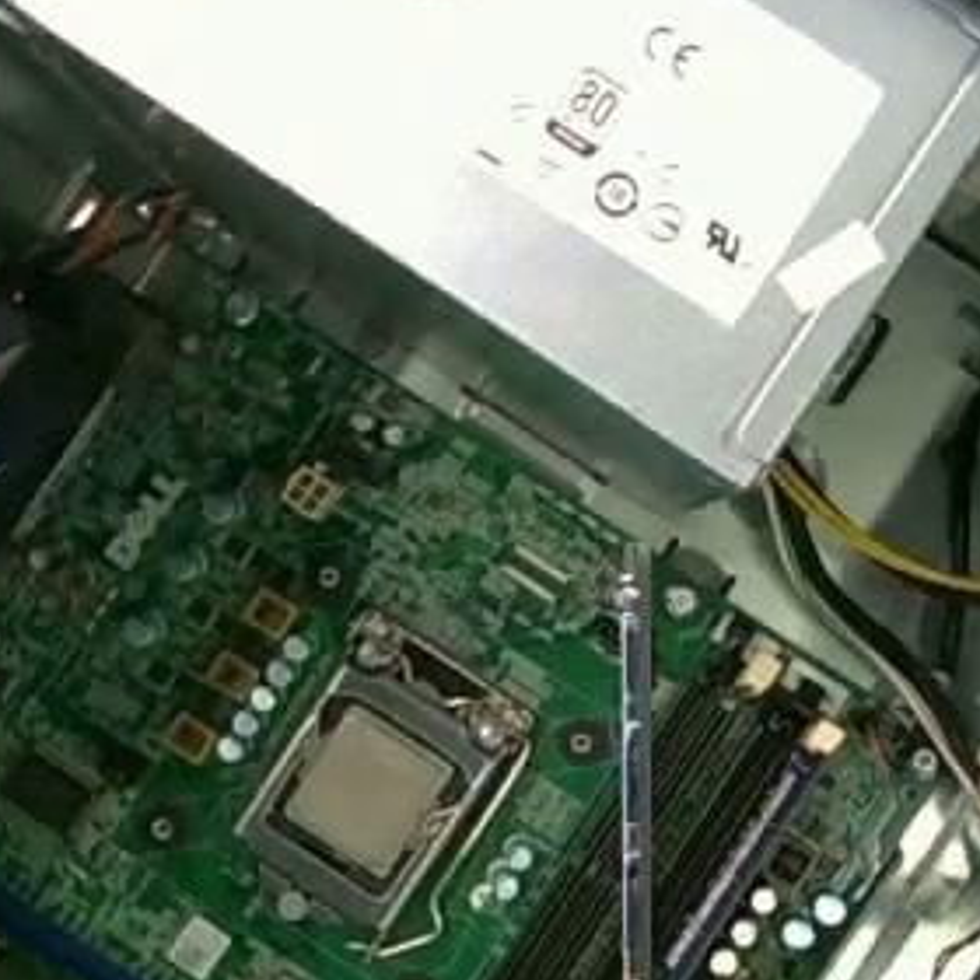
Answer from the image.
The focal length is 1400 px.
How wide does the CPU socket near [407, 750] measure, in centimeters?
Around 4.7 centimeters across.
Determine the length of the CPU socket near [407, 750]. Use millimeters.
close to 66 millimeters
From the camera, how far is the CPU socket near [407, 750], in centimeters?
33.8 centimeters.
